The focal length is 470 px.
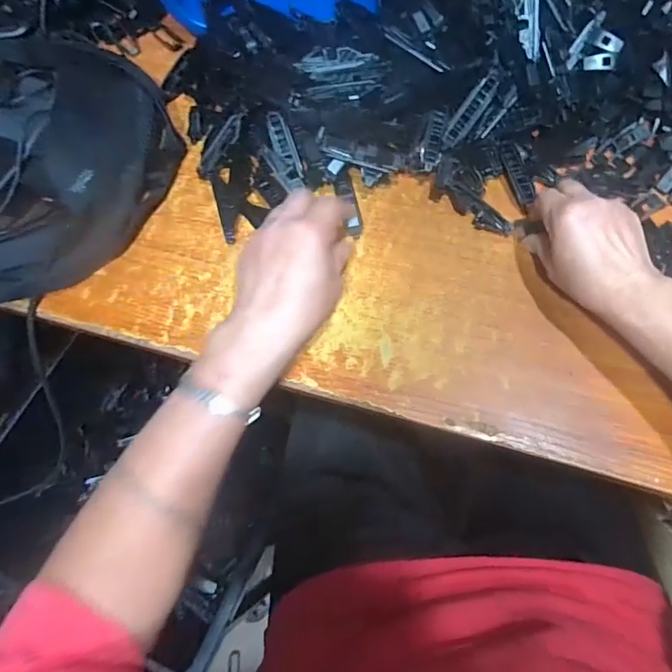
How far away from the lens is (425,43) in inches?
16.09

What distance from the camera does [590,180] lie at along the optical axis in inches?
16.76

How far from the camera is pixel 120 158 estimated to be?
0.474 metres

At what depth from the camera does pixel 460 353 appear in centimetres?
39.6

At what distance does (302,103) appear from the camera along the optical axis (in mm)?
442

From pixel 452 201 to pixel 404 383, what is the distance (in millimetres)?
188

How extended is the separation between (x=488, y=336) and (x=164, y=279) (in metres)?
0.302

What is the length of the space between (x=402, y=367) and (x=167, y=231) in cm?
26.6

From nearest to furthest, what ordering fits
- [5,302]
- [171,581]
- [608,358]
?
1. [171,581]
2. [608,358]
3. [5,302]

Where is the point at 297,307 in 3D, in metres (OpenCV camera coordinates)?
(-0.025, -0.021, 0.335)

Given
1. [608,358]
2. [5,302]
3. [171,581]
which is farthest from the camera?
[5,302]

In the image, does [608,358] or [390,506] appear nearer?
[608,358]

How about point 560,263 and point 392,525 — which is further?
point 392,525

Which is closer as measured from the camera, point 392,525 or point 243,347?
point 243,347

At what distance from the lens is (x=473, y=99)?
40.3 cm

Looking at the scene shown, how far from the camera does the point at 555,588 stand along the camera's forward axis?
394 millimetres

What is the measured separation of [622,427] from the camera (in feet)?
1.180

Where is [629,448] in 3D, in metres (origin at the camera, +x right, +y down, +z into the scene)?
(0.235, 0.089, 0.354)

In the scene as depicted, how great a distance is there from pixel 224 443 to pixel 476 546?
304mm

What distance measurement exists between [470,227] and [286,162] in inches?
7.59

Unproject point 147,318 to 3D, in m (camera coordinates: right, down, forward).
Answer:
(-0.165, -0.019, 0.447)

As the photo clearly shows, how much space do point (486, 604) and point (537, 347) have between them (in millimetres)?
208

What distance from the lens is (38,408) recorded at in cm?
76.9
